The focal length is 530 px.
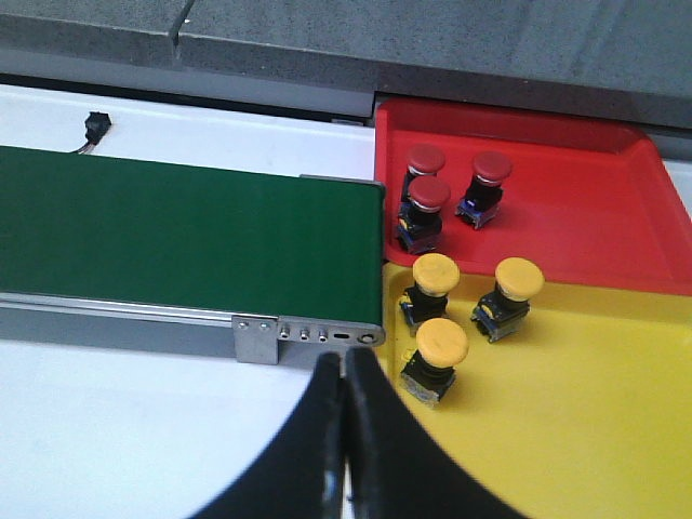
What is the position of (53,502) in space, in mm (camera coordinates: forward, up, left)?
(361, -172, 195)

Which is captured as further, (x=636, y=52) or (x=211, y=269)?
(x=636, y=52)

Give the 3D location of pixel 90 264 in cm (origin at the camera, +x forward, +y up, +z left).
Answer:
(40.3, -1.3, 18.9)

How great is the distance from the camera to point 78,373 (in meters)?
0.42

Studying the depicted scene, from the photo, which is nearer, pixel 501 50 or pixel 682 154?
pixel 501 50

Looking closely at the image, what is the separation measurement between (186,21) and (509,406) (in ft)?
1.66

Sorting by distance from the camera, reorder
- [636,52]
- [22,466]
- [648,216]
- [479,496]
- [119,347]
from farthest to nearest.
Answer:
1. [636,52]
2. [648,216]
3. [119,347]
4. [22,466]
5. [479,496]

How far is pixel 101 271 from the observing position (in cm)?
39.9

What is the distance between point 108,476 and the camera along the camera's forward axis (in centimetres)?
37.5

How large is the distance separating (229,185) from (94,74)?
291 mm

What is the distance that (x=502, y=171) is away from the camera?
0.50 m

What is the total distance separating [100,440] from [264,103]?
41.2 centimetres

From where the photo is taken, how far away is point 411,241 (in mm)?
506

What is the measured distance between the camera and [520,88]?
1.926 ft

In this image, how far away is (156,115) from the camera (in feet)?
2.06

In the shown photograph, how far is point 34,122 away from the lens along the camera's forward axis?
600 millimetres

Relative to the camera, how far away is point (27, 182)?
44.9 centimetres

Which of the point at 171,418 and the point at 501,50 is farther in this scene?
the point at 501,50

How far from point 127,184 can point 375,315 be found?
0.24 metres

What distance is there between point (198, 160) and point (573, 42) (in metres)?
0.46

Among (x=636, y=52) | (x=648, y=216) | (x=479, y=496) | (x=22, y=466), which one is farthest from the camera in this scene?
(x=636, y=52)

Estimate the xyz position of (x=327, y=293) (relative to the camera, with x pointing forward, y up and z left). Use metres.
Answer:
(0.407, -0.036, 0.012)

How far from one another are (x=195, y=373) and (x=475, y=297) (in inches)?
10.09
